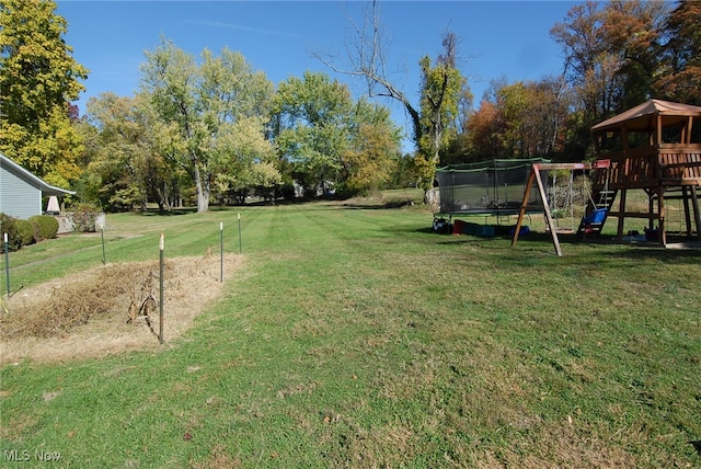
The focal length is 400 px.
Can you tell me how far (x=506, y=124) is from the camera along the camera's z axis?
140 ft

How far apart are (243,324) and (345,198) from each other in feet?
150

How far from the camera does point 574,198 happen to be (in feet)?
74.7

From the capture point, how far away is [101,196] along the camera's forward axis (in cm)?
4428

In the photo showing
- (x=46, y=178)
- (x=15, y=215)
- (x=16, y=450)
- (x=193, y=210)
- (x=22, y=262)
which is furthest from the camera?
(x=193, y=210)

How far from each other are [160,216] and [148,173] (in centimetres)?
1092

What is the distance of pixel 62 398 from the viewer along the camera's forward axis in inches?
134

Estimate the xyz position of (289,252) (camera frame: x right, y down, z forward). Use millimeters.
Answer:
(-1670, 497, 10945)

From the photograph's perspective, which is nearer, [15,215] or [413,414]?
[413,414]

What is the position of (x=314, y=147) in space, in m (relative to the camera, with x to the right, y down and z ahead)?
(-4.41, -10.79, 49.38)

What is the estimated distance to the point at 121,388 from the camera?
355 cm

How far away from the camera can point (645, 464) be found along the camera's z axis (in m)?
2.38

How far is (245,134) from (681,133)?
109ft

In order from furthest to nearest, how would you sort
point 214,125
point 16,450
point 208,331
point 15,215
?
point 214,125
point 15,215
point 208,331
point 16,450

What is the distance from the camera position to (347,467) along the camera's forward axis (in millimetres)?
2496

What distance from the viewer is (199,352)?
4.32m

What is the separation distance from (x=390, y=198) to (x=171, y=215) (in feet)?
69.2

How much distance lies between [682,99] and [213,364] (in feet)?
108

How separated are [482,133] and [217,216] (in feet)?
101

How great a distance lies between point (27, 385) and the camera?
12.0 feet

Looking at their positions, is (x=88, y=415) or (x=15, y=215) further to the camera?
(x=15, y=215)

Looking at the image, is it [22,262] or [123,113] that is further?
[123,113]

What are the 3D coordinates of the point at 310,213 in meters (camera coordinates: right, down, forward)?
(-3.07, -1.64, 30.55)
